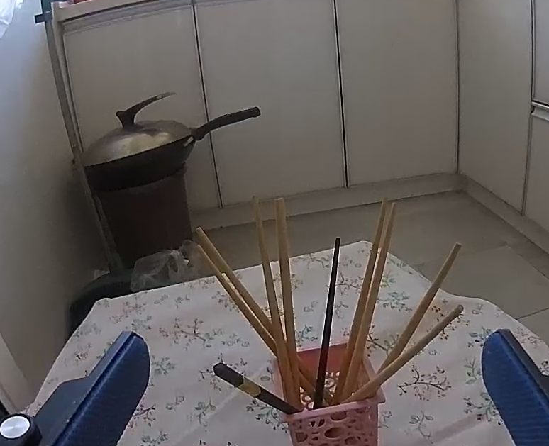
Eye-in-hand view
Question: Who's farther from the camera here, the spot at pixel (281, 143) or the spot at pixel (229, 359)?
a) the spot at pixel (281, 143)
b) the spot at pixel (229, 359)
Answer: a) the spot at pixel (281, 143)

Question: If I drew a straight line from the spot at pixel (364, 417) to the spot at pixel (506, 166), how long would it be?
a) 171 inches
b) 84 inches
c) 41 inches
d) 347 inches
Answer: c) 41 inches

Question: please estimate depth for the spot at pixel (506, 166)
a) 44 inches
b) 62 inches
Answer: a) 44 inches

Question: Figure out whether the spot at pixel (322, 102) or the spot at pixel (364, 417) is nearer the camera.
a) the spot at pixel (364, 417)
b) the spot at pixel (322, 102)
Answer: a) the spot at pixel (364, 417)

